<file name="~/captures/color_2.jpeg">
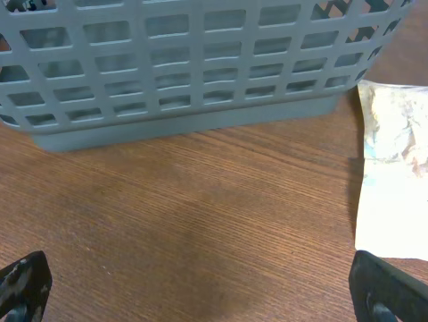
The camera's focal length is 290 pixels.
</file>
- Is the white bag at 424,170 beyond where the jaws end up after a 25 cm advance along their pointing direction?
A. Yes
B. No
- B
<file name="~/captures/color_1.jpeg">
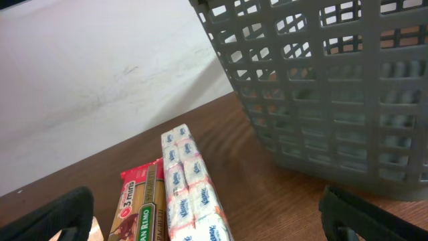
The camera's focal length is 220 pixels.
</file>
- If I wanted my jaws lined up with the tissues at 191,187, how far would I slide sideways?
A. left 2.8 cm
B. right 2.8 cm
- A
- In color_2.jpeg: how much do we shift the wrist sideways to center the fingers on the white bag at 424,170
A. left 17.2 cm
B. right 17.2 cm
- B
